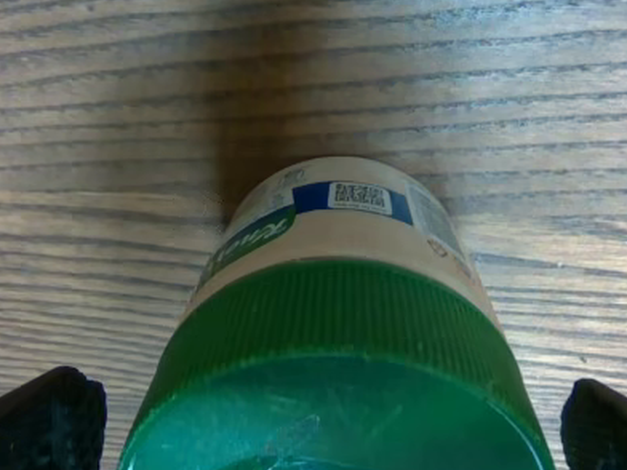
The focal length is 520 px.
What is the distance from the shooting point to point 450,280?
92 millimetres

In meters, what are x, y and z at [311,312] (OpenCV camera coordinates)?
(0.000, 0.011, 0.074)

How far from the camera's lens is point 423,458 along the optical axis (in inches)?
2.84

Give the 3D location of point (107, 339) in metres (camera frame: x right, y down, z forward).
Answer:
(-0.067, 0.034, 0.172)

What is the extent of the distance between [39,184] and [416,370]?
128mm

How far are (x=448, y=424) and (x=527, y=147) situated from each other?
3.59 inches

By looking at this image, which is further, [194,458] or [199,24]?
[199,24]

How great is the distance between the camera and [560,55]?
0.126m

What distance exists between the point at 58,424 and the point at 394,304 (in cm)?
5.9

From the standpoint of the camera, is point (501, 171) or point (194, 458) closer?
point (194, 458)

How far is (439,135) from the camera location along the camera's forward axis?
13.7 cm

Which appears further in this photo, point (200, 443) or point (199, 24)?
point (199, 24)

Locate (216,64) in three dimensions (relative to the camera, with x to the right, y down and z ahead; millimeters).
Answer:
(-25, -44, 133)

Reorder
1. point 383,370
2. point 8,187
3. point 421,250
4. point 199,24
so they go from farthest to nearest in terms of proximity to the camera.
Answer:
point 8,187
point 199,24
point 421,250
point 383,370

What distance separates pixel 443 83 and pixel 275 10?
0.151 feet

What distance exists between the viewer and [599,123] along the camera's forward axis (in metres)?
0.132

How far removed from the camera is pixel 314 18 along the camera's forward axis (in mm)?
127

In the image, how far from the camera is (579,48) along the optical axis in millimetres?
125

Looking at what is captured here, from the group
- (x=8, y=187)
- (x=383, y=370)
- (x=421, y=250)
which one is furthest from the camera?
(x=8, y=187)

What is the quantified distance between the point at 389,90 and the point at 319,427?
0.090 meters

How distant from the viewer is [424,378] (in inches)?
2.65

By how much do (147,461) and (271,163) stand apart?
0.086 m

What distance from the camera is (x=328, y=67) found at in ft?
0.431
